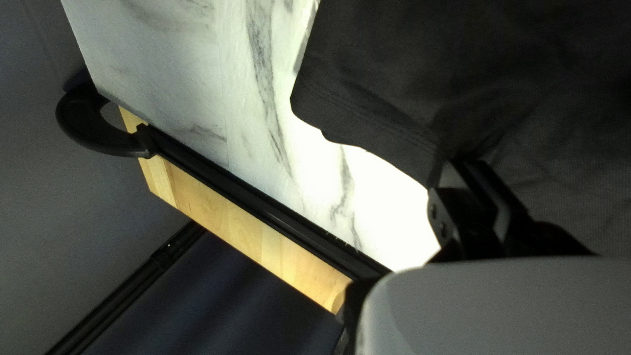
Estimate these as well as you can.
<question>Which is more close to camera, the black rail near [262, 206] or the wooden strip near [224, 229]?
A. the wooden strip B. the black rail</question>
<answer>B. the black rail</answer>
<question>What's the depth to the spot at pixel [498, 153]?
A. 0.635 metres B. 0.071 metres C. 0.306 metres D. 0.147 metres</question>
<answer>D. 0.147 metres</answer>
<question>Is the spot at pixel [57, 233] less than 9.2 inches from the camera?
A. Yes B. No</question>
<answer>B. No</answer>
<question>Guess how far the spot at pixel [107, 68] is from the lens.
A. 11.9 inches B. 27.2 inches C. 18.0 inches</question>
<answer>A. 11.9 inches</answer>
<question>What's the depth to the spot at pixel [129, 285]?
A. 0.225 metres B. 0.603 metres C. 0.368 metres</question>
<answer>B. 0.603 metres</answer>
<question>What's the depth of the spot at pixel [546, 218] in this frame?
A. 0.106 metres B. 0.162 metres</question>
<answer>B. 0.162 metres</answer>
